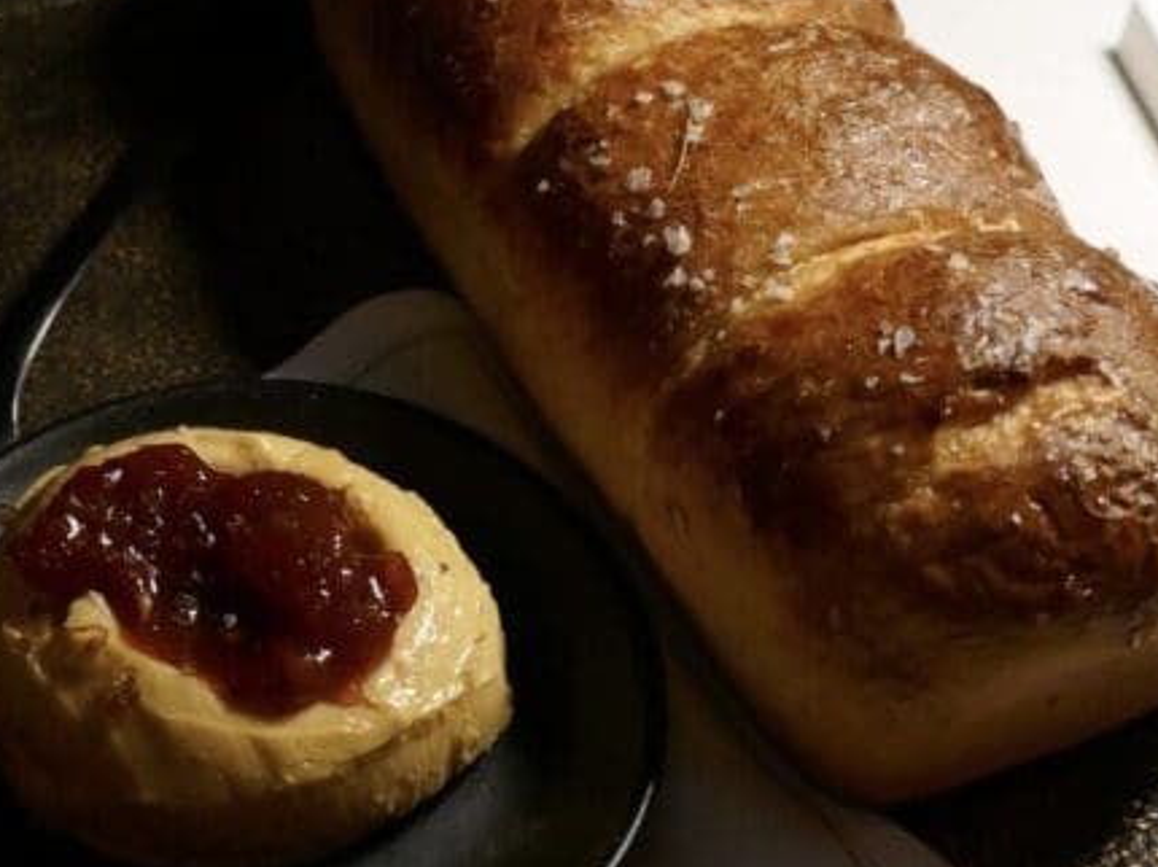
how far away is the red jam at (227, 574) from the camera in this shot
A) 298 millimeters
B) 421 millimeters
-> B)
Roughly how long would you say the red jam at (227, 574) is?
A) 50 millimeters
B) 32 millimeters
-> A)
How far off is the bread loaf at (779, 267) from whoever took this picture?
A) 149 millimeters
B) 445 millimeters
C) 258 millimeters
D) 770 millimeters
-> B)
